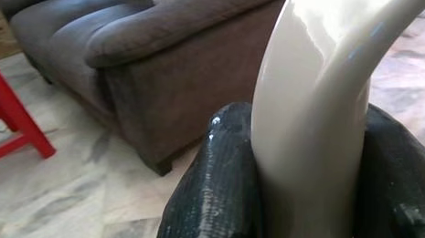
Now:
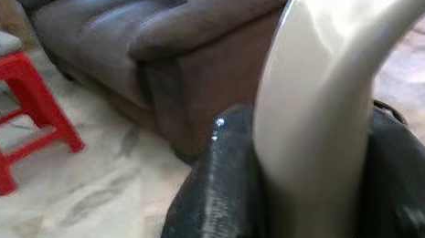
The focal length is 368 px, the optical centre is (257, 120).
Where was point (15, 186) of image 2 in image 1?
out of view
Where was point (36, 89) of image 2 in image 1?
[1, 95]
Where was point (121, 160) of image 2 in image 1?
[88, 166]
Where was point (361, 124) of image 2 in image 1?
on the gripper
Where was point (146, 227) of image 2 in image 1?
[104, 235]
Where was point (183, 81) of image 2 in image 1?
[136, 89]
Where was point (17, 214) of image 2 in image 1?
out of view
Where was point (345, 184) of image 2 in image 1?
on the gripper
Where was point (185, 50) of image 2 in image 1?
[135, 58]
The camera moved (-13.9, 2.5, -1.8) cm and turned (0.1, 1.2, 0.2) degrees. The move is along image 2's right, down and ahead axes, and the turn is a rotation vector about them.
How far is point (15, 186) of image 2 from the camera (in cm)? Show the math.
Same point in image 1: out of view, so can't triangulate
Estimated depth ≈ 120.6 cm
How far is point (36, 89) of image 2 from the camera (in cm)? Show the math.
Same point in image 1: (1, 95)
Lens distortion: small
Corrected for the turn = (1, 95) rotated by (-0.1, -1.2, -0.2) degrees = (-11, 96)
Parallax in x = -11 - 36 = -47 px
Pixels from centre = -11 - 257 = -268 px
Depth = (focal length * move right - pixels from centre * move ahead) / parallax = (368 * (-13.9) - (-268) * (-1.8)) / (-47) = (-5115.2 - 482.4) / (-47) = -5597.6 / (-47) = 119.1 cm
